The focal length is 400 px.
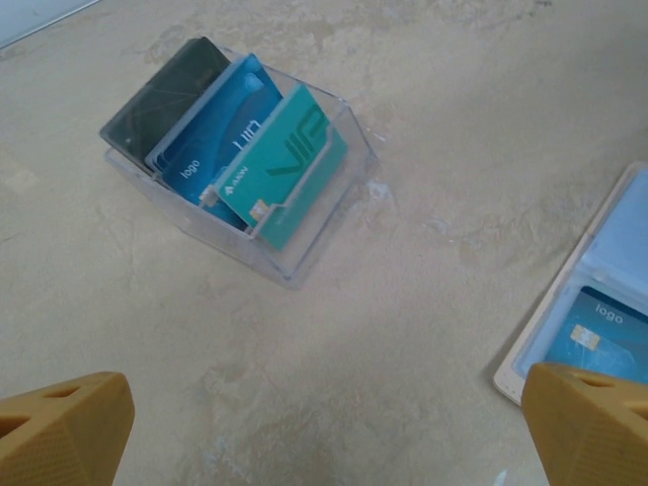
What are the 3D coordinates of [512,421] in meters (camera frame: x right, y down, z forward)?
(0.089, 0.084, 0.181)

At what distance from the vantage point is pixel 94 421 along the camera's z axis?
81mm

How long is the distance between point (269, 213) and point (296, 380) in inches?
3.60

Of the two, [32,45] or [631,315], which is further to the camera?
[32,45]

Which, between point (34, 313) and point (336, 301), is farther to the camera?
point (34, 313)

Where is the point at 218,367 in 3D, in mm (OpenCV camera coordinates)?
(-56, 70, 217)

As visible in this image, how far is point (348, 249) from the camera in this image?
0.779ft

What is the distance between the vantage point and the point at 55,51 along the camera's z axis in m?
0.405

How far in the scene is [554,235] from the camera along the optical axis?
21.9cm

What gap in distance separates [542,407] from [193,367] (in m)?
0.182

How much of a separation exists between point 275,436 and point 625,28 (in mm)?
359

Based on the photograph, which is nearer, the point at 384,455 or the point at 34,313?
the point at 384,455

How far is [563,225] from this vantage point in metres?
0.221

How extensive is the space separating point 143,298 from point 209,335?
0.054 meters

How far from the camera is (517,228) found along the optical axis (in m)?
0.225

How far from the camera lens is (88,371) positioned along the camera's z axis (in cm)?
22.9

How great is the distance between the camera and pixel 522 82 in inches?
10.84

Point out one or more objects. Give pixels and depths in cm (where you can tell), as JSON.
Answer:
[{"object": "clear stand", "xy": [314, 248]}, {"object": "blue card", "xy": [608, 329], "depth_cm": 18.5}]
